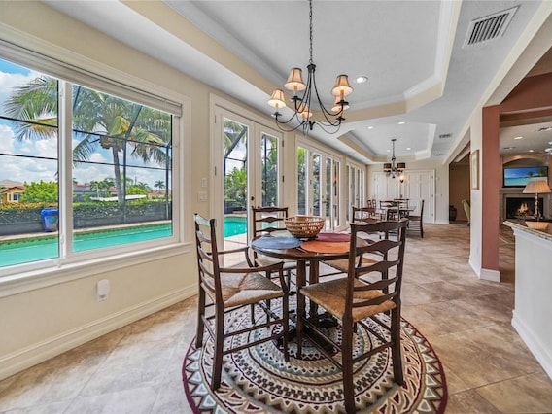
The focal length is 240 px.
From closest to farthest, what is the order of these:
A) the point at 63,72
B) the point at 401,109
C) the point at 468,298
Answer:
1. the point at 63,72
2. the point at 468,298
3. the point at 401,109

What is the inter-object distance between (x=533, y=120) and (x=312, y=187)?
3674 millimetres

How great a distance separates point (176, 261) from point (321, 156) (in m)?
4.30

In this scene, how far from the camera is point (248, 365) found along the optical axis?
157 centimetres

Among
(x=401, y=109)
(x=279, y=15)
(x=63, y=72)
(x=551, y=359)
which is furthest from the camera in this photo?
(x=401, y=109)

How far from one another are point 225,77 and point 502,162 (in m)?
10.5

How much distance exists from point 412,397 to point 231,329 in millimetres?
1311

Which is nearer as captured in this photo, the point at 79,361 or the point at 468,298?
the point at 79,361

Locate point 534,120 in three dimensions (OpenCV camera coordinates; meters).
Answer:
(3.91, -1.30, 3.64)

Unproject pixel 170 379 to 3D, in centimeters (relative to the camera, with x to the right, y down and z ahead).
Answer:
(-63, 104, 146)

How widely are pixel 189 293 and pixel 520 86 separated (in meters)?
4.68

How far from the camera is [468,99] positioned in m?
3.19

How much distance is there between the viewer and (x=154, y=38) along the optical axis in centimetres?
199

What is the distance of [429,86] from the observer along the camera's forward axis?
3.26 meters

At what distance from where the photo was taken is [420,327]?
2023 millimetres

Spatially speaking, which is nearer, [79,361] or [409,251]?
[79,361]

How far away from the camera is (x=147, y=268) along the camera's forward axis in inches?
89.6

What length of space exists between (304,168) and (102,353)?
4.39 metres

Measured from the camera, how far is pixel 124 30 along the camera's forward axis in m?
1.91

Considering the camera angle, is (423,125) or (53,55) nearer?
(53,55)

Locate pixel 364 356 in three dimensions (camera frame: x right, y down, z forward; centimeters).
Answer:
(47, 78, 126)

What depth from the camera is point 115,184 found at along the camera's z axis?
2.20 meters

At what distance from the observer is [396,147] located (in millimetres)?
7925
